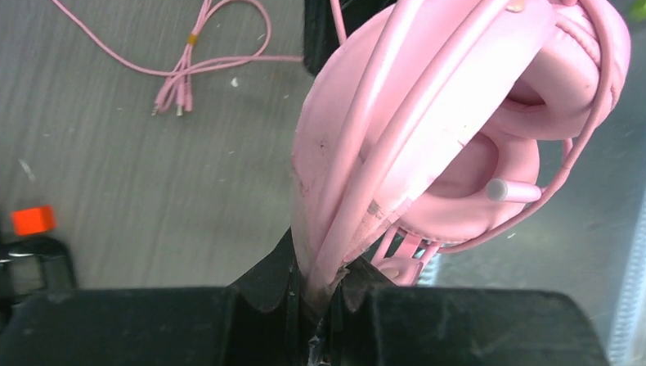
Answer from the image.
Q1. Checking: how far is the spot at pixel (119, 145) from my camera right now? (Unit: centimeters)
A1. 39.5 cm.

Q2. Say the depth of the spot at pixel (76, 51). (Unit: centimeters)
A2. 38.3 cm.

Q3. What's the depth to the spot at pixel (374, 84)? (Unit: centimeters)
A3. 9.2 cm.

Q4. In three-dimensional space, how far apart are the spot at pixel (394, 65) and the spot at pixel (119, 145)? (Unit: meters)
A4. 0.389 m.

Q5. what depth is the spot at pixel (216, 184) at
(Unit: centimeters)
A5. 42.1 cm.

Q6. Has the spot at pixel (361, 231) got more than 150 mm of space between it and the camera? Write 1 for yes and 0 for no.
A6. 0

